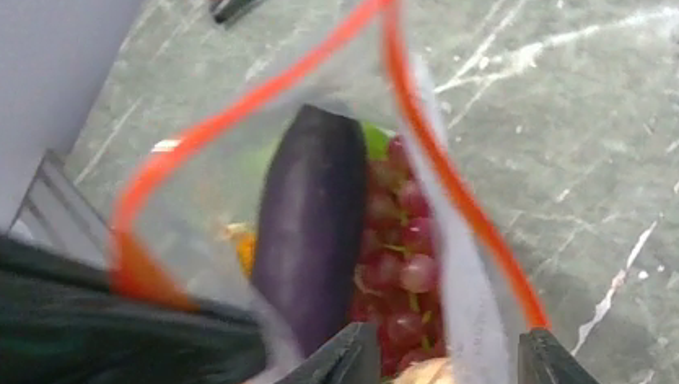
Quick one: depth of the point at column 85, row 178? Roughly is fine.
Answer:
I'd say 66cm.
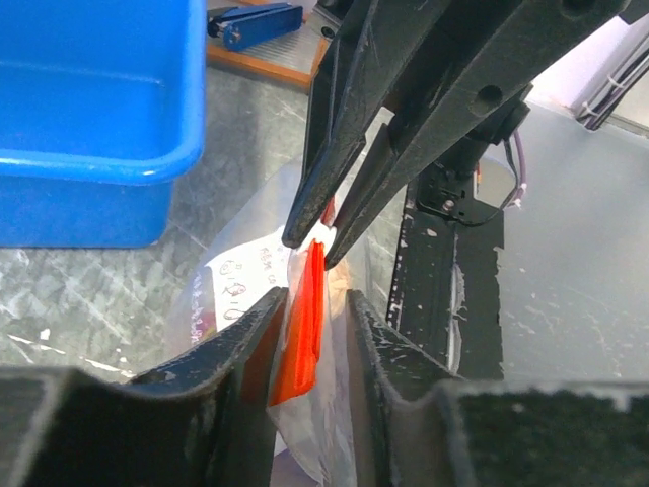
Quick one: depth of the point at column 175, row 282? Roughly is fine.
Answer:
I'd say 38cm.
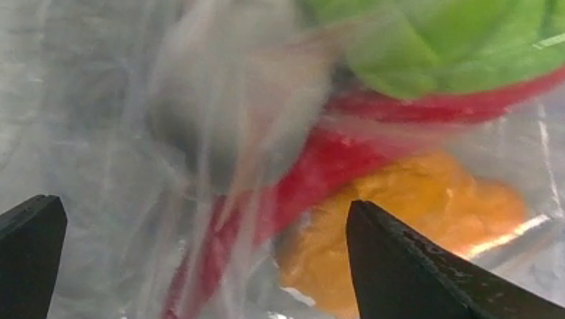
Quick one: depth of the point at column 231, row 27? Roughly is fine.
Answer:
I'd say 17cm.
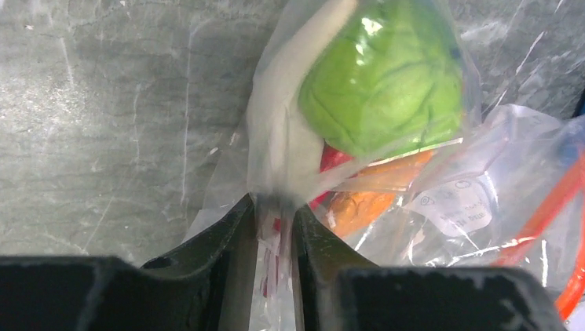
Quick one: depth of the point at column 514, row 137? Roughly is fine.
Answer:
I'd say 28cm.
